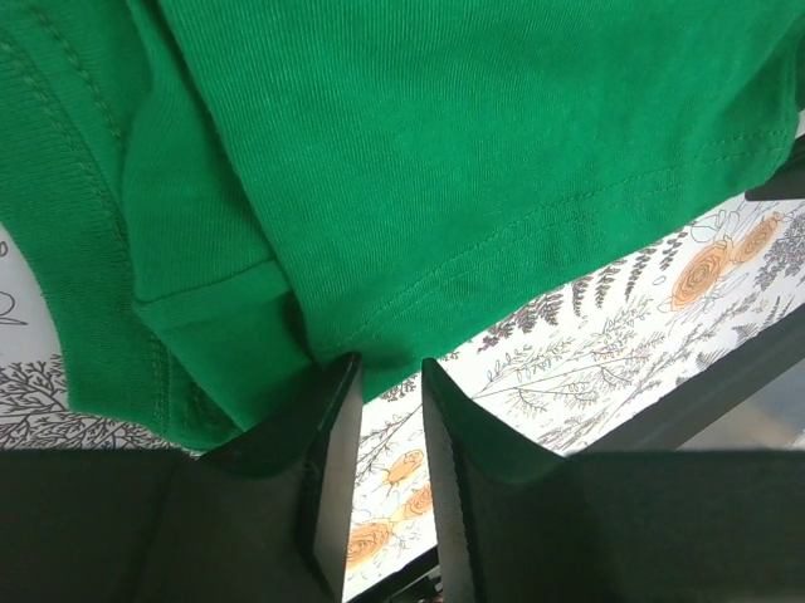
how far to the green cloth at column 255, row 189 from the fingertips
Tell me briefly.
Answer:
About 71 mm straight-line.
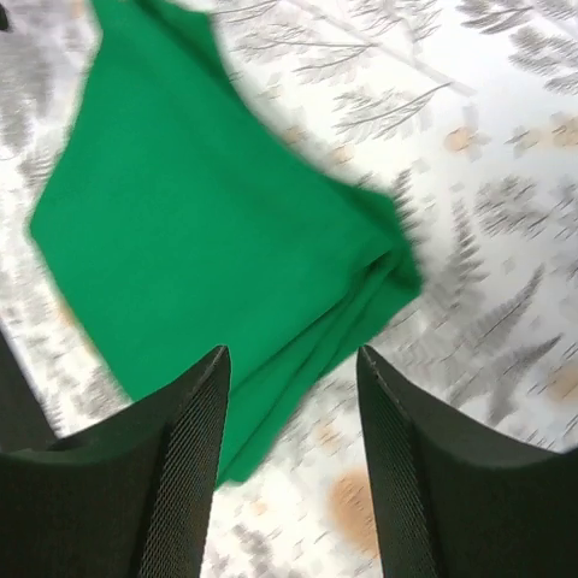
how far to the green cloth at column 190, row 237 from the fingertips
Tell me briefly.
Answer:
About 141 mm straight-line.
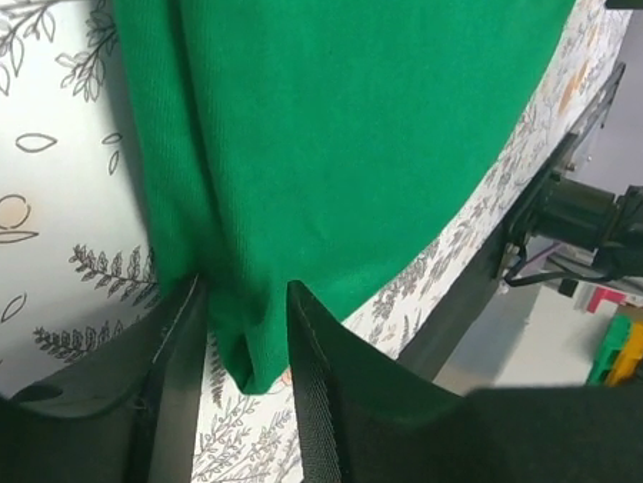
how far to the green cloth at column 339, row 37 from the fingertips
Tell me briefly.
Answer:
About 70 mm straight-line.
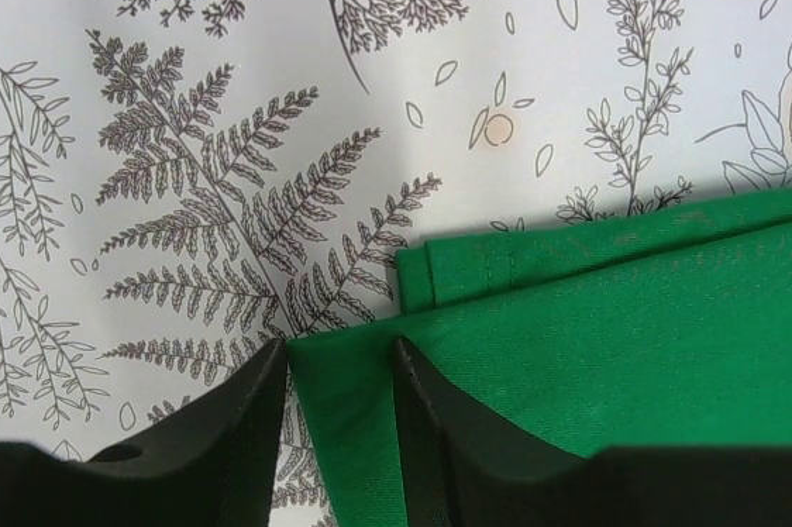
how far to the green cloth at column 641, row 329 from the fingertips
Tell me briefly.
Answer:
About 78 mm straight-line.
